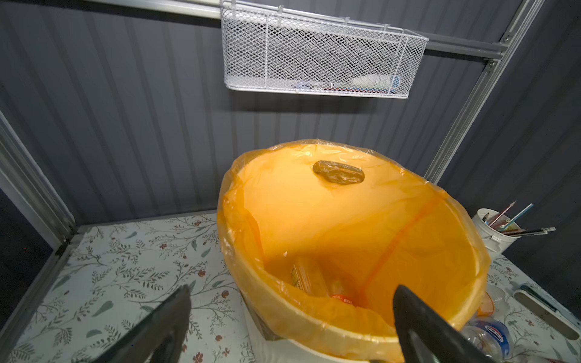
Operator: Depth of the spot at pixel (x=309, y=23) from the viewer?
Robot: 36 cm
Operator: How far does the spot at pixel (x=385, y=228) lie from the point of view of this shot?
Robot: 33 cm
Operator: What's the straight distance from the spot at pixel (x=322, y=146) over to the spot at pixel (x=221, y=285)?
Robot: 35 cm
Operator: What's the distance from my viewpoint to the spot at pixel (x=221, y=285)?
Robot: 44 cm
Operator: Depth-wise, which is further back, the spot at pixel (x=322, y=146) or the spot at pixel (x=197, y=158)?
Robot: The spot at pixel (x=197, y=158)
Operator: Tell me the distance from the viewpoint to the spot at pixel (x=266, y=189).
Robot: 31 cm
